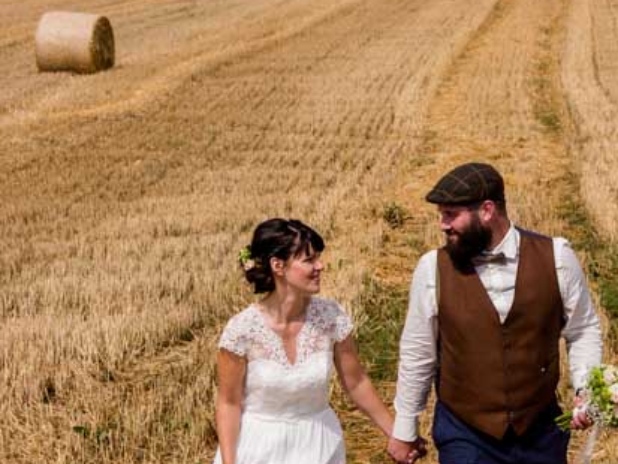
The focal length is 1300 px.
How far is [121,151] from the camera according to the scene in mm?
16790

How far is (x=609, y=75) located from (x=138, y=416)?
1426 cm

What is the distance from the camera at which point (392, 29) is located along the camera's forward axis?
88.6 feet

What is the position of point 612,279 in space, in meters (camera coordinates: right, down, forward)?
(2.62, 0.41, 11.04)

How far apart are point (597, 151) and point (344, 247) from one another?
15.7 feet

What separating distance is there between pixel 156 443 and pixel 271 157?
8.42 m

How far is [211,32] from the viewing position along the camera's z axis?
2725cm

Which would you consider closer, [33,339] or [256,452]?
[256,452]

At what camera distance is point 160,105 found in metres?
19.5

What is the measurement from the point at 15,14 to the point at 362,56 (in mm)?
11274

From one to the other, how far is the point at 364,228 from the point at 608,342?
3783 mm

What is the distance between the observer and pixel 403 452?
5.43 metres

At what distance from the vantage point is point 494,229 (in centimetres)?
520

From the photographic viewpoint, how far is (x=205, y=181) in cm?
1509

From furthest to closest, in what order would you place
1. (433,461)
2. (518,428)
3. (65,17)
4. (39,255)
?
(65,17), (39,255), (433,461), (518,428)

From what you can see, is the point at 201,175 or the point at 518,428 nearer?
the point at 518,428

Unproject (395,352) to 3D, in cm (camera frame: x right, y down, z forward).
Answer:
(64, 89, 954)

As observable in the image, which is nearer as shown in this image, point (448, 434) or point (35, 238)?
point (448, 434)

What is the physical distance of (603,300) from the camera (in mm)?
10508

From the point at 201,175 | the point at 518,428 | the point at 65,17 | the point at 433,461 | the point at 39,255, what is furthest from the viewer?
the point at 65,17

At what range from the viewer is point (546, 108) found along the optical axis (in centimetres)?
1882

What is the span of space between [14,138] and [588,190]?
26.2ft

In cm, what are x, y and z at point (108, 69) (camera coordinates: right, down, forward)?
(-345, -280, 2285)
